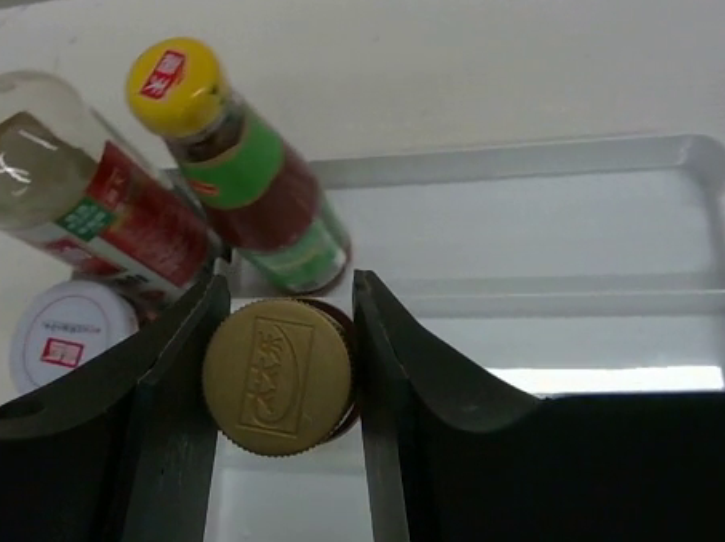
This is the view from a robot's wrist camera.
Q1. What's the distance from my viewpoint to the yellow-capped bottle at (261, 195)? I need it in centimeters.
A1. 24.9 centimeters.

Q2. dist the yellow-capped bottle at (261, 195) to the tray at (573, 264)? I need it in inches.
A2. 7.2 inches.

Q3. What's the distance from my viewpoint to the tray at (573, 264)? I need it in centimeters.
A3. 33.4 centimeters.

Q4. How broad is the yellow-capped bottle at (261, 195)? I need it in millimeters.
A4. 40 millimeters.

